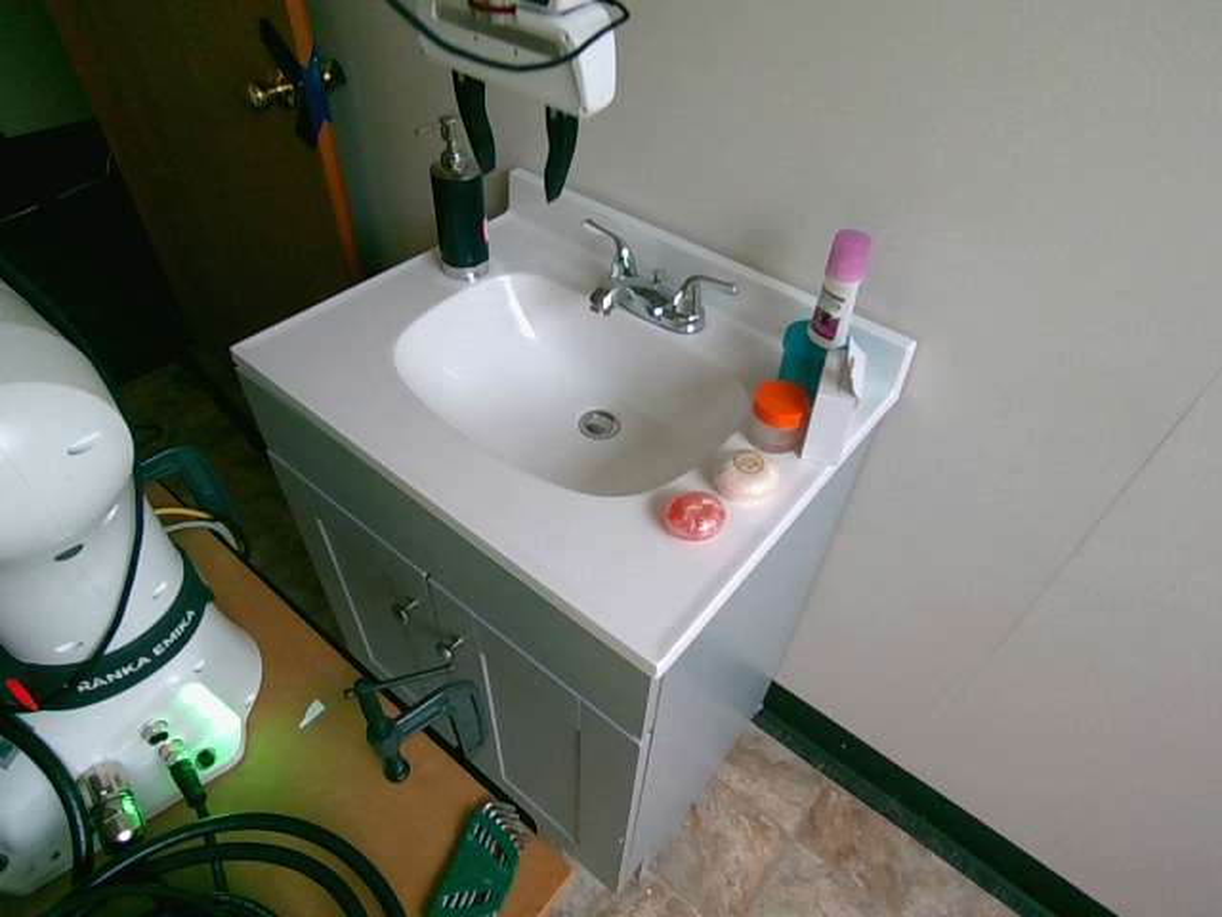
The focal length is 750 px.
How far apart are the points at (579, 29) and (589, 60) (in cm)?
2.4
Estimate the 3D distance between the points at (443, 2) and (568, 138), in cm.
16.1
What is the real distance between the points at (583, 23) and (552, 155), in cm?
13.2
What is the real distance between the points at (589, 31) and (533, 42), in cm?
5.3
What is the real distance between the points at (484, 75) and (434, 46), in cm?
6.3
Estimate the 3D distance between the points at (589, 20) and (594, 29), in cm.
2.1
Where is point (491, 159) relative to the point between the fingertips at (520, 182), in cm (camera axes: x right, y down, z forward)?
-3.1, -2.6, 0.5
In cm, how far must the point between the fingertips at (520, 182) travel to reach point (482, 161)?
4.6
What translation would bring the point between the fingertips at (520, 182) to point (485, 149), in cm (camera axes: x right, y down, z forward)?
-3.5, -3.1, -0.9
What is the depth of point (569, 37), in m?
0.637
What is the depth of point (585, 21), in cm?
63.1
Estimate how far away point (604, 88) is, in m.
0.676
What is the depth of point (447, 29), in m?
0.715
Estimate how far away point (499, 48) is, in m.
0.695
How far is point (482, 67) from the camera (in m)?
0.715
